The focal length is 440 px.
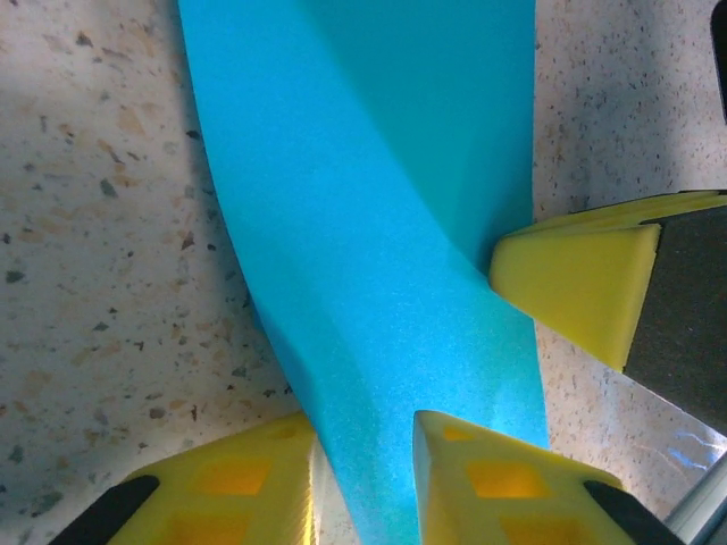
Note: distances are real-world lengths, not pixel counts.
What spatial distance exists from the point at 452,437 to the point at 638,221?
69mm

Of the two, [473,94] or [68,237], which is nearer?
[68,237]

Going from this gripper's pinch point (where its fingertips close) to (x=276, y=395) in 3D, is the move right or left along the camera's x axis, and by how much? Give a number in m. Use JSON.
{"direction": "left", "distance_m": 0.020}

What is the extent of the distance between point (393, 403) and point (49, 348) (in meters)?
0.075

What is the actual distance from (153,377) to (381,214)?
0.059 metres

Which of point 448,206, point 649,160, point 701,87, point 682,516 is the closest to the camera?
point 448,206

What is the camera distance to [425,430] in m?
0.082

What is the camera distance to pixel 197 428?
0.086 m

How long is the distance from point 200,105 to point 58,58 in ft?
0.071

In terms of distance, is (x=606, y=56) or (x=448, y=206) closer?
(x=448, y=206)

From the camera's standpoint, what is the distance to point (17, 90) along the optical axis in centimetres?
6.5

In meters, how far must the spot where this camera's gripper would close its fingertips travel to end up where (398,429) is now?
0.024

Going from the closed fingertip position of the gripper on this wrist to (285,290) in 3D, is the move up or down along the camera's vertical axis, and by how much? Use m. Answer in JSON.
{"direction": "up", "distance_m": 0.030}

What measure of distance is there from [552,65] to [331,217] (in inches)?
3.86

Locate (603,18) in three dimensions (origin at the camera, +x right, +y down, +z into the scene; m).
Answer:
(0.086, -0.091, 0.157)

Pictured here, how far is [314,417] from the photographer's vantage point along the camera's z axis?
99 mm

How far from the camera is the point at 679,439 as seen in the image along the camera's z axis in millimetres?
245

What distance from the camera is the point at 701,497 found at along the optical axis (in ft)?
0.902

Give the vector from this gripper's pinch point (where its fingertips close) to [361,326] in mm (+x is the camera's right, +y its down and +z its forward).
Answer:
(-2, -21, 12)

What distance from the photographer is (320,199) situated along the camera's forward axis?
0.314 ft

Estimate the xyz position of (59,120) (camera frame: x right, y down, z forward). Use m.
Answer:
(-0.047, -0.024, 0.068)

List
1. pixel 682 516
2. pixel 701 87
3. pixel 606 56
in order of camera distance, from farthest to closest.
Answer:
pixel 682 516 > pixel 701 87 > pixel 606 56

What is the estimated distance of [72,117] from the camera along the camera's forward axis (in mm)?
69

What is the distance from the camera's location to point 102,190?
0.238 feet

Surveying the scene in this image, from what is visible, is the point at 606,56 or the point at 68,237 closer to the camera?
the point at 68,237

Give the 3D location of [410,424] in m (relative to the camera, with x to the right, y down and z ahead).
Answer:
(0.013, 0.040, 0.117)

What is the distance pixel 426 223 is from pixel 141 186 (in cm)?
6.7
